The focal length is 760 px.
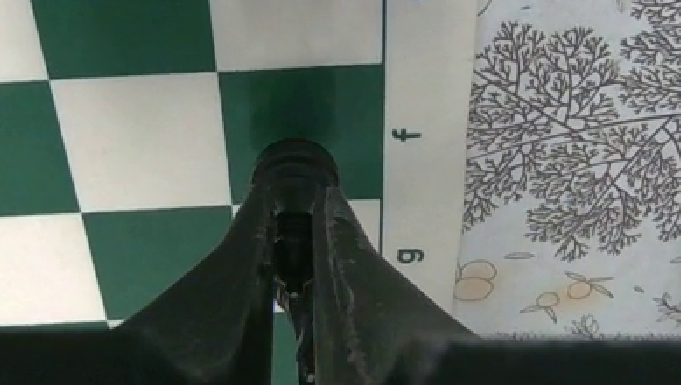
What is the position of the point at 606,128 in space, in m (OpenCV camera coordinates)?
(0.063, -0.016, 0.184)

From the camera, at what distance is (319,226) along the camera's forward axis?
0.12 m

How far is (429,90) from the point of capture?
17.1 centimetres

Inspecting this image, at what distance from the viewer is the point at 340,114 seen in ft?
0.57

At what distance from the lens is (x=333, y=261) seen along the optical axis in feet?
0.34

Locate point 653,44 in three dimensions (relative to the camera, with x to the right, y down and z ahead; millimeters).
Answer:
(70, -34, 171)

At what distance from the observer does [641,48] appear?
0.561 feet

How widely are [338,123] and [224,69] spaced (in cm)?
2.9

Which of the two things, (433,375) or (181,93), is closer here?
(433,375)

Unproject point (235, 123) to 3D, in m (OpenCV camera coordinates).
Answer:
(-0.024, -0.016, 0.172)

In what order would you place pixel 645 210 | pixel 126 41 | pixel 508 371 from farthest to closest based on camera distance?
pixel 645 210
pixel 126 41
pixel 508 371

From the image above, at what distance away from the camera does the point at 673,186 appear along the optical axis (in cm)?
19.6

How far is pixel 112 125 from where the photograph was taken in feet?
0.55

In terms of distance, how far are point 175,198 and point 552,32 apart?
96 mm

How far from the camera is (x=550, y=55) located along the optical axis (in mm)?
170

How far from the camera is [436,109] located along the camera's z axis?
17.5 cm

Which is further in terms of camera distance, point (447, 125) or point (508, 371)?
point (447, 125)

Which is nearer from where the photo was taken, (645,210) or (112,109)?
(112,109)

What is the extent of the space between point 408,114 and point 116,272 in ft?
0.28

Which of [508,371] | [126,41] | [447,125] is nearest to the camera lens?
[508,371]

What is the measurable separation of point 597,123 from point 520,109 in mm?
20

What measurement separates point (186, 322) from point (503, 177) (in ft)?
0.41
